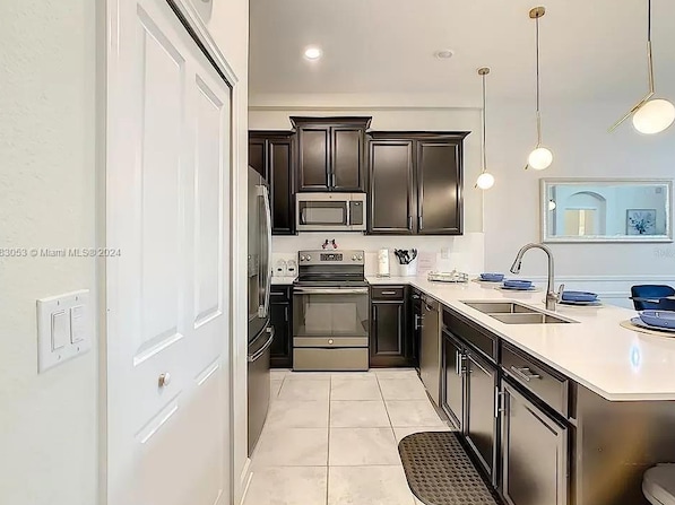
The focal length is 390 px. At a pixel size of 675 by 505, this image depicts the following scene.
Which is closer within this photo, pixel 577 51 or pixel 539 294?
pixel 539 294

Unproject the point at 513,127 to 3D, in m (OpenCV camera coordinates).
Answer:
(2.15, -1.53, 4.73)

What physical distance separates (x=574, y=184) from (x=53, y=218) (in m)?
5.38

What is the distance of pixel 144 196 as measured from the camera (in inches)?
38.9

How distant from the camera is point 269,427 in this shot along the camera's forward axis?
273 centimetres

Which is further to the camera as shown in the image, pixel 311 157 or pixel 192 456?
pixel 311 157

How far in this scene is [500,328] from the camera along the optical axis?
1828 millimetres

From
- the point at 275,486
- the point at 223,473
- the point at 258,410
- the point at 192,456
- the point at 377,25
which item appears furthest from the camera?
the point at 377,25

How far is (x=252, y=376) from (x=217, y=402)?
0.69 m

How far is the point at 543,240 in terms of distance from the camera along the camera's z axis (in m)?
4.72

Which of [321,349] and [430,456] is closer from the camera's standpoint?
[430,456]

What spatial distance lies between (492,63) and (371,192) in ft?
5.61

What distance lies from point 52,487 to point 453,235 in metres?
4.31

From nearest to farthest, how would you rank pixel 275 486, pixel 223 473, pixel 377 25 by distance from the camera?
1. pixel 223 473
2. pixel 275 486
3. pixel 377 25

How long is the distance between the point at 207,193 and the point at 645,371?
1627 mm

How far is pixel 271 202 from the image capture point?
4.26 m

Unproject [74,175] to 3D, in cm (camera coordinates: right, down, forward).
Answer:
(-49, -14, 72)

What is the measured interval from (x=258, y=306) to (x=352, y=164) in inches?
91.7

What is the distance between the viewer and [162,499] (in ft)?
3.71

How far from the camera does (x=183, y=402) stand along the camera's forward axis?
129 centimetres

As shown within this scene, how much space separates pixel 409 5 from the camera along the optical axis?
2785 mm

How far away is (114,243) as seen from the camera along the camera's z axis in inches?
33.2

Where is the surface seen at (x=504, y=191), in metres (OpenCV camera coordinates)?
(2.05, -0.75, 4.74)
